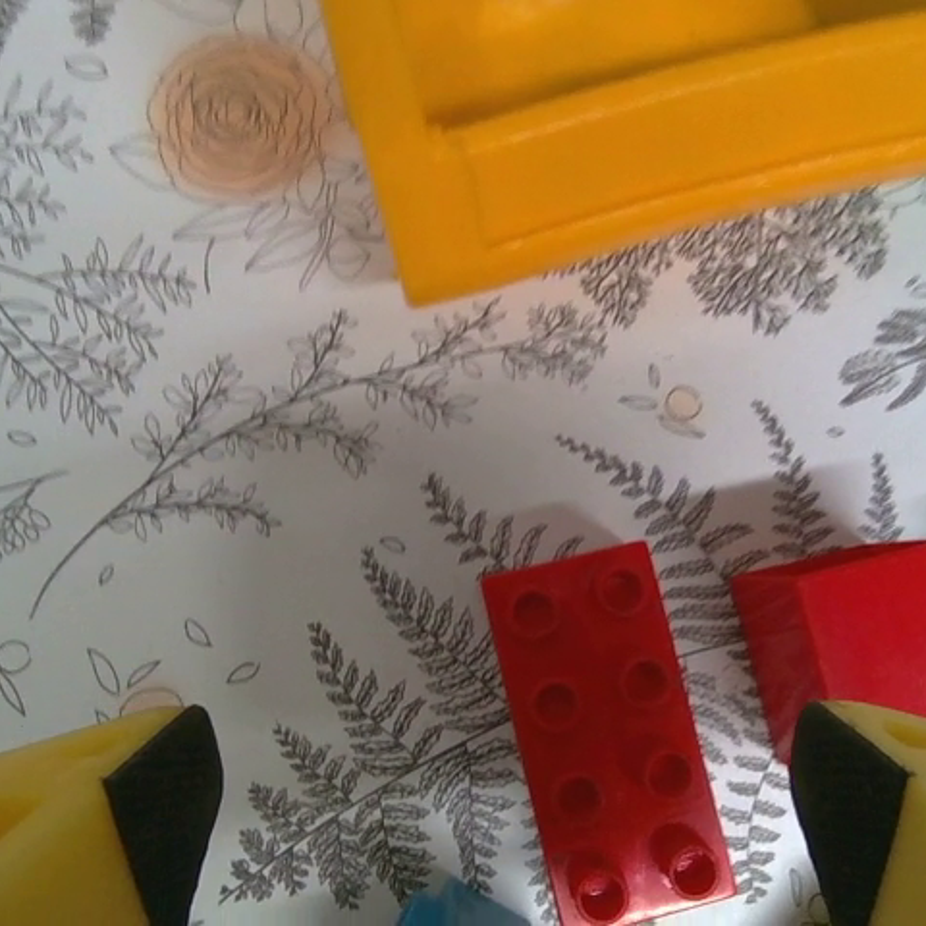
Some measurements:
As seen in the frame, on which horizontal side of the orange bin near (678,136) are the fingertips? left
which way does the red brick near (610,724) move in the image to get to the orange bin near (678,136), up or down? up
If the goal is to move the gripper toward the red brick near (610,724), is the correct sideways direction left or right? right
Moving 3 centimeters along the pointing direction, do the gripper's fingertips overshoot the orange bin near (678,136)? no
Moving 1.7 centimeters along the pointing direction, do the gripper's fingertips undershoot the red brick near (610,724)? yes
